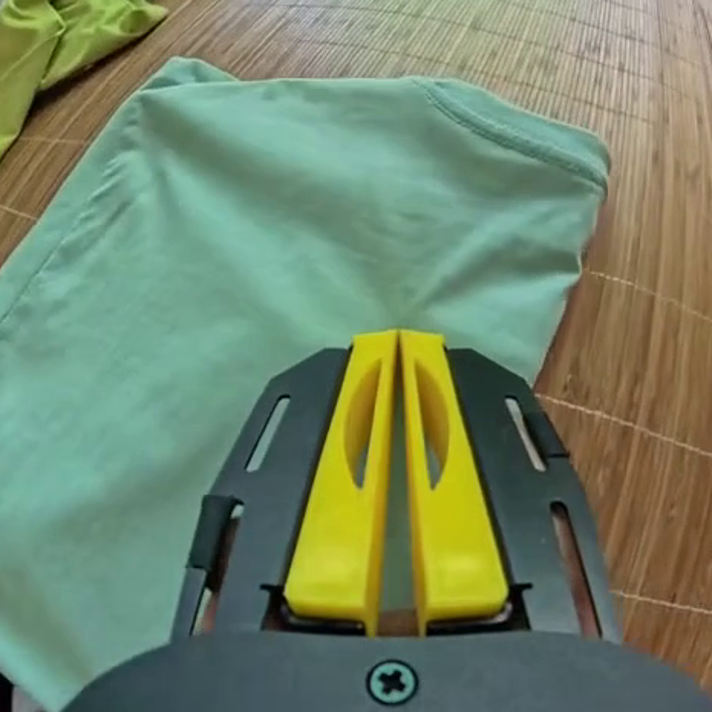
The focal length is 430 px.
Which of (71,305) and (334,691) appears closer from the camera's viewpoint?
(334,691)

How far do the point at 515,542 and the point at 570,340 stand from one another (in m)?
0.150

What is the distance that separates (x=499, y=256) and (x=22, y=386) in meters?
0.272

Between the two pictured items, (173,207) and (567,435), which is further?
(173,207)

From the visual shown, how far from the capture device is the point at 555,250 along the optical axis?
19.1 cm

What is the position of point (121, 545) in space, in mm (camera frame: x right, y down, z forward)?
(-114, 89, 178)

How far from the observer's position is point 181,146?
24.4cm

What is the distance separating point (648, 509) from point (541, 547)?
14.4cm

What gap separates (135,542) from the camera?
0.585 feet

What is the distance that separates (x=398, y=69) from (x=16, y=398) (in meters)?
0.323

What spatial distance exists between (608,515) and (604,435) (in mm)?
36

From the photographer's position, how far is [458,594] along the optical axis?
59mm

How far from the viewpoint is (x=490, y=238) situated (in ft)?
0.648

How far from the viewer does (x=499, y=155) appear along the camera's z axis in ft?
0.676

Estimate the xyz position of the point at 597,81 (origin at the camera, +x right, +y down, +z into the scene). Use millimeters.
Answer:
(172, -201, 244)

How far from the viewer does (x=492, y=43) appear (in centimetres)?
26.5

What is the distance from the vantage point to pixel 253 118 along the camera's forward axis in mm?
238

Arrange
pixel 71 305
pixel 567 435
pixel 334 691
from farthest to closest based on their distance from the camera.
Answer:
pixel 71 305 → pixel 567 435 → pixel 334 691

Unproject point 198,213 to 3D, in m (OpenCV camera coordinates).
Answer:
(-0.089, -0.079, 0.227)

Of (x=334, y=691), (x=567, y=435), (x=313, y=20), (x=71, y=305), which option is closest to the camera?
(x=334, y=691)

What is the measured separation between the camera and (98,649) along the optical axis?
0.529 ft

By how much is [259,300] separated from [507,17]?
31.1 cm

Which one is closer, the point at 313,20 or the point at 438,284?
the point at 438,284
